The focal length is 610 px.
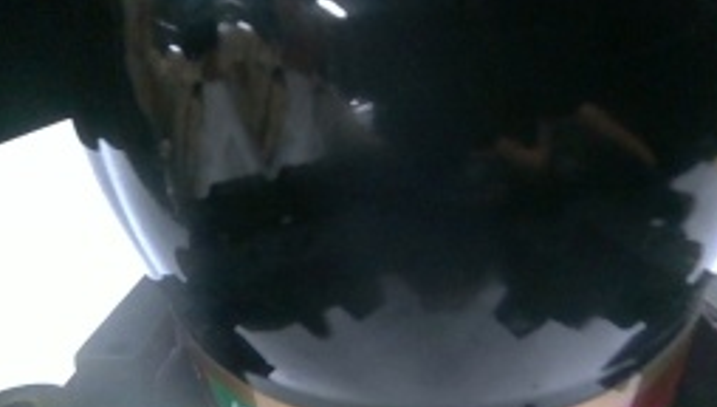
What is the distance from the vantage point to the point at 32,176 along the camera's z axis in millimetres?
376

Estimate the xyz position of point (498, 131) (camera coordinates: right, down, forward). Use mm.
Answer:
(9, -5, 40)

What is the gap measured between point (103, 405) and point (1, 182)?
14.46 inches

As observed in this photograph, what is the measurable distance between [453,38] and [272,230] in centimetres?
1.8

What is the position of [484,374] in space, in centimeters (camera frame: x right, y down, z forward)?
(1.0, 1.4, 5.0)

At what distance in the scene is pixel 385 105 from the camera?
4.0cm

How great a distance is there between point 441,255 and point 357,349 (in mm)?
11

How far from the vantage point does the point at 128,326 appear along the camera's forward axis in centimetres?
7.1

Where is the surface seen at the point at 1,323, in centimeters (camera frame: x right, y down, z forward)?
(-15.5, 5.2, 26.3)

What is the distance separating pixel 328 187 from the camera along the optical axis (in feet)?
0.139

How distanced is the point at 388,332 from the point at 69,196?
34.8cm

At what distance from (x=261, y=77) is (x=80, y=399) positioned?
0.042m

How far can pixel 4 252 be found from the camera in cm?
31.0

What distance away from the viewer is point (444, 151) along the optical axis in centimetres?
4.0

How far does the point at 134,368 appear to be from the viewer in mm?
65

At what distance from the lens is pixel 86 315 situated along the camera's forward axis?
263 millimetres

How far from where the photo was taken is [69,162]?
388 mm
